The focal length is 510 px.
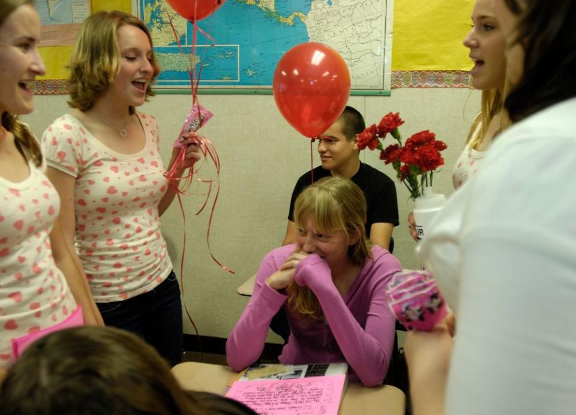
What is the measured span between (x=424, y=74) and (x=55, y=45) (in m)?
2.39

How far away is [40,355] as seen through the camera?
530 mm

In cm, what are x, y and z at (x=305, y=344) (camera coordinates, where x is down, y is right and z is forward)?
(46, 6, 171)

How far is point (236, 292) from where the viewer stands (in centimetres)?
337

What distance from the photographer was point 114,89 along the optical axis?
6.27ft

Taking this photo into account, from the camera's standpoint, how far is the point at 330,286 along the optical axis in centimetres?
157

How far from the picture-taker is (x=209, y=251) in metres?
3.34

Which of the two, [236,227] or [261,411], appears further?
[236,227]

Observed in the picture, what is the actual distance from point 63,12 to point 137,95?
1809 millimetres

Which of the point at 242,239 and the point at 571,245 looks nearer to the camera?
the point at 571,245

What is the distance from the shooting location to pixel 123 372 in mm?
522

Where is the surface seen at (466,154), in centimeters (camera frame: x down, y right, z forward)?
(-18, 60, 169)

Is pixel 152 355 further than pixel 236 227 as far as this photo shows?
No

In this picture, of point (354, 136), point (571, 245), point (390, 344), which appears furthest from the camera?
point (354, 136)

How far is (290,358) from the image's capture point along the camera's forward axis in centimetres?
170

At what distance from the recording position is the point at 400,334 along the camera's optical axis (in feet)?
9.99

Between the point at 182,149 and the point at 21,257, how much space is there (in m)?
0.95

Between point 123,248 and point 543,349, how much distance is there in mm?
1637

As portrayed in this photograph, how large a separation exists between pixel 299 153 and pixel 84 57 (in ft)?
4.83

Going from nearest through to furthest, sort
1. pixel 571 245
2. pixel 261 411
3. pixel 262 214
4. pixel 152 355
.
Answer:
pixel 571 245
pixel 152 355
pixel 261 411
pixel 262 214

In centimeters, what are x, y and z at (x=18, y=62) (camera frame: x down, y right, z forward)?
(-40, -74, 139)

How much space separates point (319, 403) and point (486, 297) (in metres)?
0.95

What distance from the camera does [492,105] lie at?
5.68 ft
